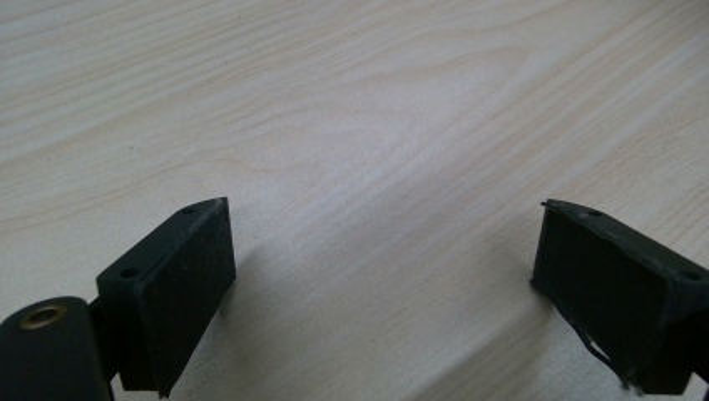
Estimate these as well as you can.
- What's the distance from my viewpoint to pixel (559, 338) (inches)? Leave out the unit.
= 3.8
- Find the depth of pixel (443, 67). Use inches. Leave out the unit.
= 5.5
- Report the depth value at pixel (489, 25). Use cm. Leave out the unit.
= 15.0
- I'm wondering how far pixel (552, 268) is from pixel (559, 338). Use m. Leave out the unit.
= 0.027
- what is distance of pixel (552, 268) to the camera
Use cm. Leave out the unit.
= 8.3
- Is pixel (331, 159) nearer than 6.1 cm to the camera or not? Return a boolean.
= false
